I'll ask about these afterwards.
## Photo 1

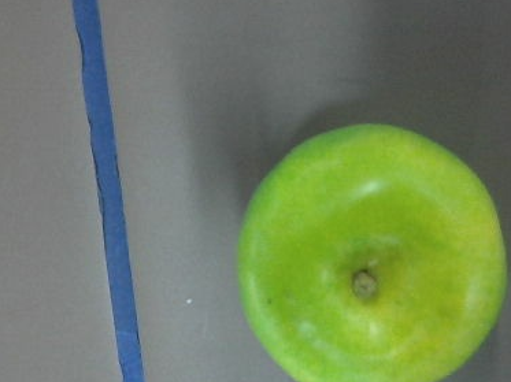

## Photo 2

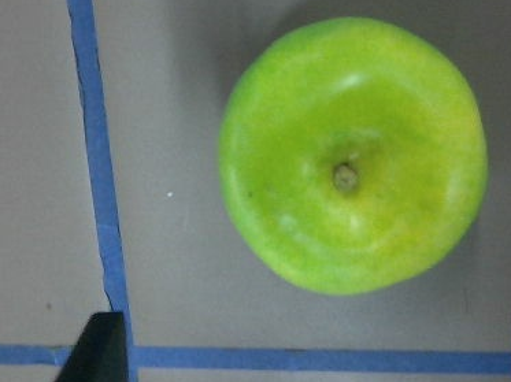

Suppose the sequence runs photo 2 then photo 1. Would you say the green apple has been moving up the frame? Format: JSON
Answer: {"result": "no"}
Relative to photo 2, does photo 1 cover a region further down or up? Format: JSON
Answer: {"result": "up"}
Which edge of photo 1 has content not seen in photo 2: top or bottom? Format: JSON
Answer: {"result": "top"}
